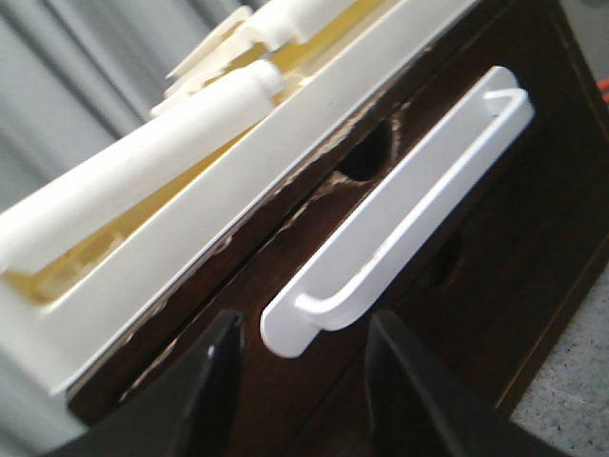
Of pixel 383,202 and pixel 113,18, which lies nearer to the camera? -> Pixel 383,202.
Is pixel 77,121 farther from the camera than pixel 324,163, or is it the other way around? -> Pixel 77,121.
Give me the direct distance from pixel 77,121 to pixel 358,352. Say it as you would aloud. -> Five hundred sixty-nine millimetres.
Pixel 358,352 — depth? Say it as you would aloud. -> Two hundred forty-one millimetres.
